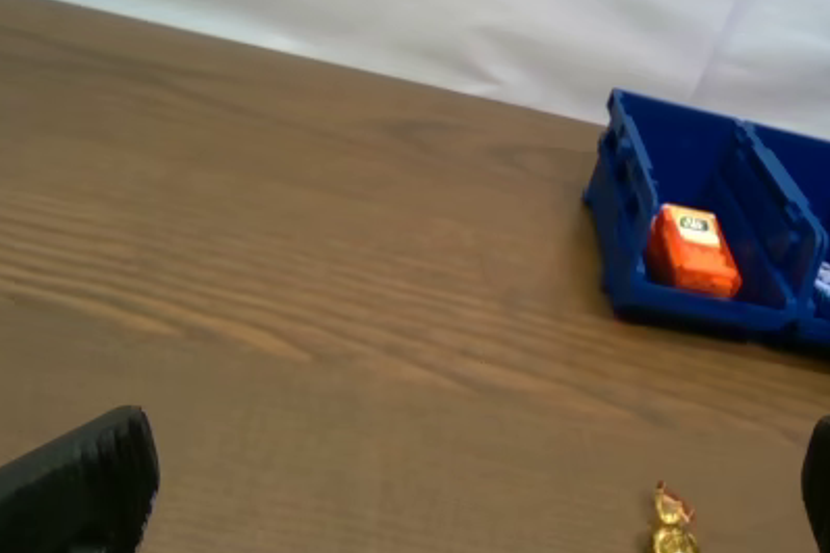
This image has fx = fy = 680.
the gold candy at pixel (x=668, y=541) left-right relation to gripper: right
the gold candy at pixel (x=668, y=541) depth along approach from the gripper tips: 5 inches
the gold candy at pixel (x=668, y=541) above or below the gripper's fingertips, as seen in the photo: below
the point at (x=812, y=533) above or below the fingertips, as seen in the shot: below
